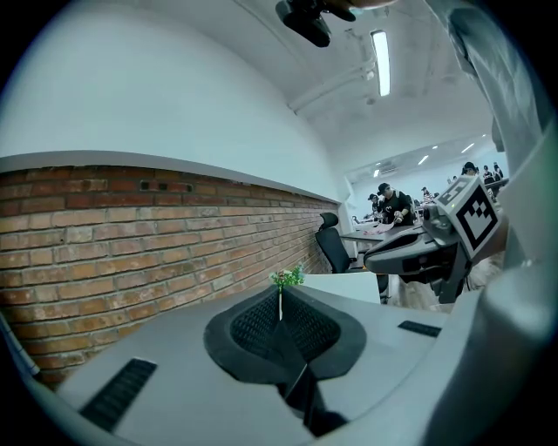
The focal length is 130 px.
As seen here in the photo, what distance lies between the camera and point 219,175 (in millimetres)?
629

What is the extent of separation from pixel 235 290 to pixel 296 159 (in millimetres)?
1251

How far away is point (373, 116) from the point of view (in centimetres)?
218.3

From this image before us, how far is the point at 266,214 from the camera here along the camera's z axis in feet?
3.131

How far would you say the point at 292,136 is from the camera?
1391 mm

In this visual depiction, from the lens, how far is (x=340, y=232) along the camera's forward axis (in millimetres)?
2773

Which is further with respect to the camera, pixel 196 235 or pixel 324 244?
pixel 324 244

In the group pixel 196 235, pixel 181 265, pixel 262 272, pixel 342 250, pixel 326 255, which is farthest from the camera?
pixel 342 250

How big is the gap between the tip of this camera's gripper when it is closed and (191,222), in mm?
592

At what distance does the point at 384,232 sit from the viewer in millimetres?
1561

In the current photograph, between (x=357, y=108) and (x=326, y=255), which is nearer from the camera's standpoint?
(x=326, y=255)

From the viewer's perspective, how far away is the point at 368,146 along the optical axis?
2.431 meters

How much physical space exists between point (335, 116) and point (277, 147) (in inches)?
97.08

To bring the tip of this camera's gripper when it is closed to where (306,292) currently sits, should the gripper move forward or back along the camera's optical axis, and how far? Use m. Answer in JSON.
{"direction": "back", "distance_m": 0.022}

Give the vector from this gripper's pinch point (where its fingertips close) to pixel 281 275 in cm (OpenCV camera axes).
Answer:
(-0.4, 19.3, 44.7)

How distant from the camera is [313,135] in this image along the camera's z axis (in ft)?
7.691

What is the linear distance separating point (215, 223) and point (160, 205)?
0.270 m

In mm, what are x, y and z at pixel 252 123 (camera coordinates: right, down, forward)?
(-203, -708, 817)

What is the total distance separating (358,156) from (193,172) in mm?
3285

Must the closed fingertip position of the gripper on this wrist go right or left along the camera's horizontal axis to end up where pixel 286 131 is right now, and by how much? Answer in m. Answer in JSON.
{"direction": "right", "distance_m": 0.059}

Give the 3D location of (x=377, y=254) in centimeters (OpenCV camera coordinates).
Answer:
(13.9, 5.0, 16.1)

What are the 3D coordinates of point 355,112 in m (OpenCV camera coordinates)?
(1.659, -2.389, 2.186)

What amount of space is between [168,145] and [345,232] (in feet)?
10.504

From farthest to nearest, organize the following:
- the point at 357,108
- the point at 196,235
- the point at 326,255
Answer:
1. the point at 357,108
2. the point at 326,255
3. the point at 196,235

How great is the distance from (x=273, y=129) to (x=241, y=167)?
2.263ft

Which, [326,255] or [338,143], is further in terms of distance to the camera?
[338,143]

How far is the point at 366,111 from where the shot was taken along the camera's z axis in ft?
6.826
